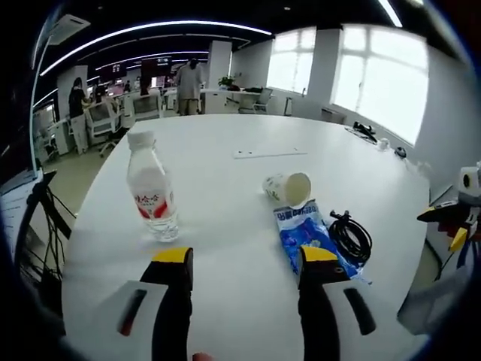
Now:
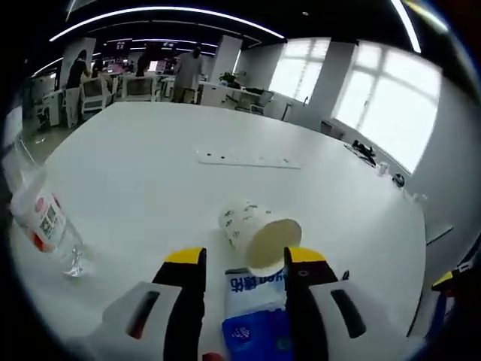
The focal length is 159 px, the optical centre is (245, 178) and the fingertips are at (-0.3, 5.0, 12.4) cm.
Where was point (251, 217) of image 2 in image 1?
[283, 175]
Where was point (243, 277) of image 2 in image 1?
[284, 212]
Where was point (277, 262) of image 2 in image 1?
[303, 200]
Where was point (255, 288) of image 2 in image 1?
[292, 218]
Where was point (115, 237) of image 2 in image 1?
[196, 208]
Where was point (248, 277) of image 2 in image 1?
[287, 212]
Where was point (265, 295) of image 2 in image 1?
[299, 221]
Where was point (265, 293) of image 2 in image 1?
[299, 219]
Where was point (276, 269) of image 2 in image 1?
[303, 204]
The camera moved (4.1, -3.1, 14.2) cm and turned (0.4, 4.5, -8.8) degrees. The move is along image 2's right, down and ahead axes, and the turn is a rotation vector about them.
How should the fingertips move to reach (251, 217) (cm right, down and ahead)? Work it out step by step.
Match in image 1: (283, 175)
Lens distortion: small
Without the rotation = (283, 175) rotated by (-0.4, -4.5, 8.8) degrees = (270, 181)
Parallax in y = 181 - 217 = -36 px
Pixels from centre = 181 - 178 = 3 px
Depth = (focal length × move down - pixels from centre × move ahead) / parallax = (159 × (-3.1) - 3 × 14.2) / (-36) = (-492.9 - 42.6) / (-36) = -535.5 / (-36) = 14.9 cm
Right of the camera = (x - centre x) × depth / focal length = (251 - 245) × 14.9 / 159 = 0.6 cm
Down from the camera = (y - centre y) × depth / focal length = (217 - 178) × 14.9 / 159 = 3.7 cm
Offset = (right, down, depth) - fingertips = (0.6, 3.7, 14.9) - (-0.3, 5.0, 12.4) = (0.9, -1.3, 2.5) cm
Would closing now pinch that exact spot? no
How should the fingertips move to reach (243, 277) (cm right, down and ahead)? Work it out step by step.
Match in image 1: (284, 212)
Lens distortion: too large to triangulate
Estimated depth ≈ 14.3 cm
Right of the camera ≈ -0.2 cm
Down from the camera ≈ 10.2 cm
Offset = (right, down, depth) - fingertips = (-0.2, 10.2, 14.3) - (-0.3, 5.0, 12.4) = (0.1, 5.2, 1.9) cm
Would closing now pinch that exact spot? no
